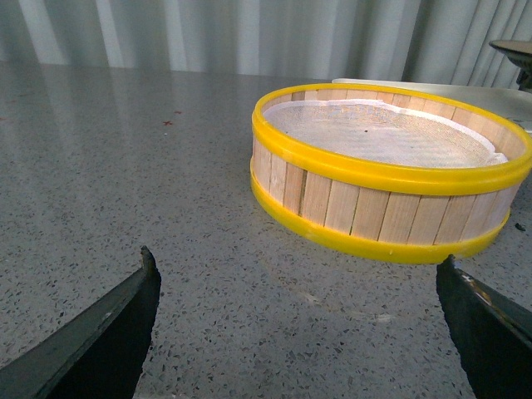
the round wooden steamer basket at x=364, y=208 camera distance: 20.4 centimeters
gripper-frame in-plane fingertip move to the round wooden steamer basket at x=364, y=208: right 5.2 centimeters, down 3.5 centimeters
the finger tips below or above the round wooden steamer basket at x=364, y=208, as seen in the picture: below
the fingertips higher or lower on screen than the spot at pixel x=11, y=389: higher
